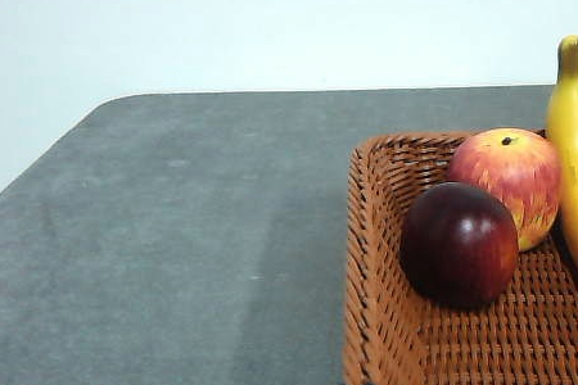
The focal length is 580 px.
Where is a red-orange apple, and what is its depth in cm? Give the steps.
Pixel: (510, 163)
Endpoints: (473, 136), (555, 215)
Apparent size = √((555 − 473)² + (215 − 136)²) = 114 px
True size ≈ 6.9 cm
Distance from the camera = focal length × true size ÷ apparent size = 580 × 6.9 ÷ 114 = 35.1 cm
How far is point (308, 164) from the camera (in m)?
0.514
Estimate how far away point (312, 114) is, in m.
0.632
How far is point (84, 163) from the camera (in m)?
0.525
